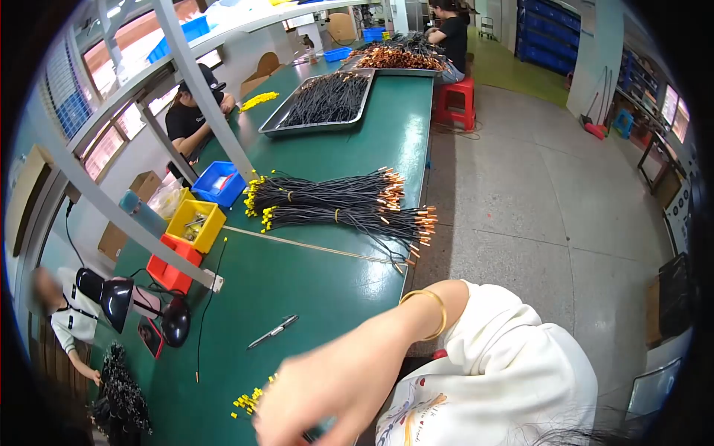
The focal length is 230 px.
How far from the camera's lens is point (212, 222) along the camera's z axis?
518 millimetres

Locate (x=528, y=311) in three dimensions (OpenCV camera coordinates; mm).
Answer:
(205, 98, 200)

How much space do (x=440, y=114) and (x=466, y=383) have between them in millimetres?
2046

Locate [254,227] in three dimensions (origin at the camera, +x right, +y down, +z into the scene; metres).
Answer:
(-0.257, -0.004, 0.546)

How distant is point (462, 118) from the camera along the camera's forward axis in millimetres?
1809

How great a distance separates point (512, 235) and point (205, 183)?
1.631 metres

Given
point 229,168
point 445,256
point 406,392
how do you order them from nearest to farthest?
point 406,392 < point 229,168 < point 445,256

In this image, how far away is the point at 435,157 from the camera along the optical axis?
1.594 m

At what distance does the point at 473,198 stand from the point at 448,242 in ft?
1.250

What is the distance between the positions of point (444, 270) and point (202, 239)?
111.6cm

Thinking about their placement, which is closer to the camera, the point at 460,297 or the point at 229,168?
the point at 460,297

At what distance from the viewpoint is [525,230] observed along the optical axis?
121.5cm

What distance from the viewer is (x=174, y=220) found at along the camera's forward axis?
0.561 metres

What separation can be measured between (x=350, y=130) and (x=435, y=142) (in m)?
1.253

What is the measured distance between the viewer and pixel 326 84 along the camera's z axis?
2.638 ft

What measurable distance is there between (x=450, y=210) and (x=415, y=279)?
0.512 m

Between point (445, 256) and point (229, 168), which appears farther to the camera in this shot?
point (445, 256)

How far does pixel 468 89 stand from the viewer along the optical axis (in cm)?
144.9

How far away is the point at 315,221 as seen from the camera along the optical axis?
1.666 feet

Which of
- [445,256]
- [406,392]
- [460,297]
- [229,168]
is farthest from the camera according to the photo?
[445,256]

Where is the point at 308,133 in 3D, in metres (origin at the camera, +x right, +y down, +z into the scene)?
(-0.154, -0.317, 0.705)

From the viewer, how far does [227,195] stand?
24.41 inches
